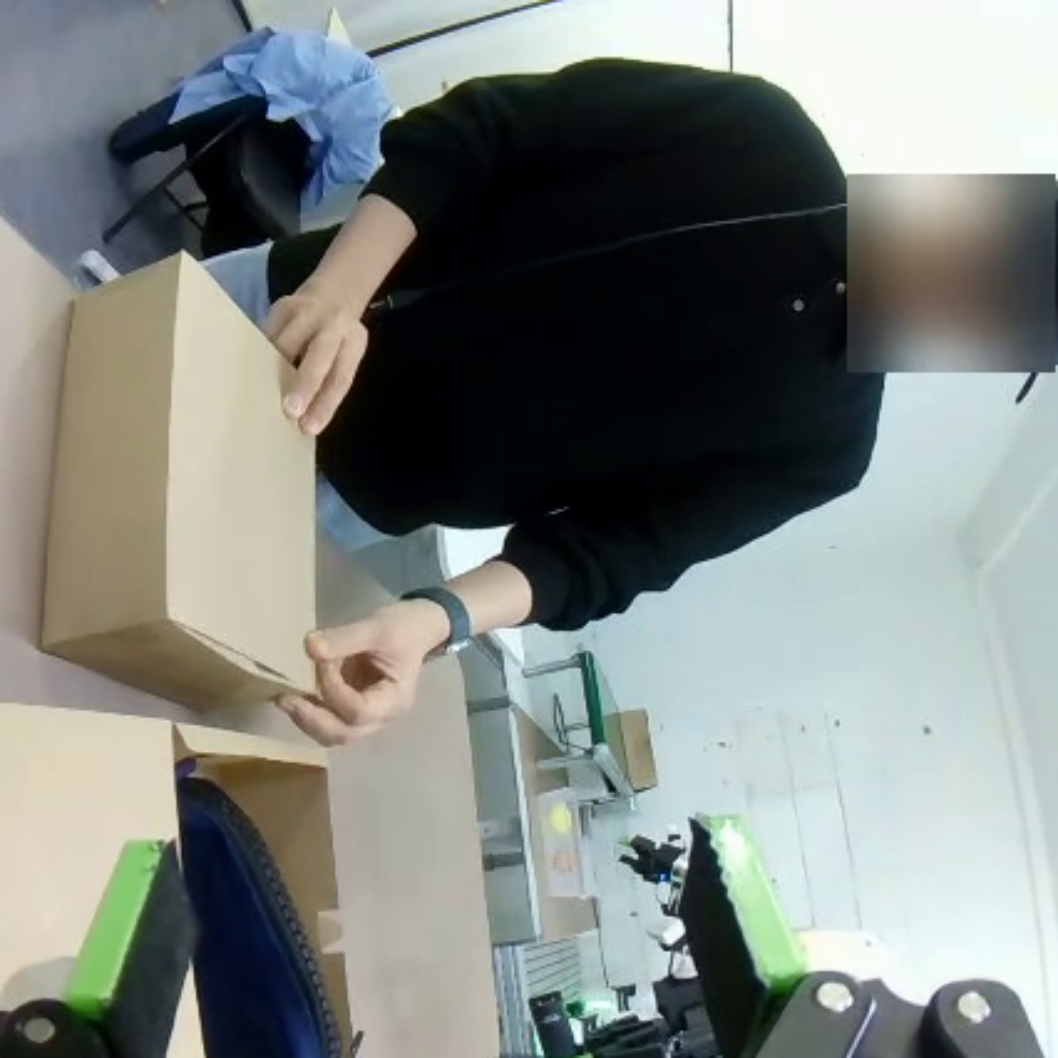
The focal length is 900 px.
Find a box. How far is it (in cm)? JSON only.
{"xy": [180, 582], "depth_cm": 44.3}
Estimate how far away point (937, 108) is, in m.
2.264
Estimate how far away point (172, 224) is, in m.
2.279
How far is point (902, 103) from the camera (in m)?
2.281
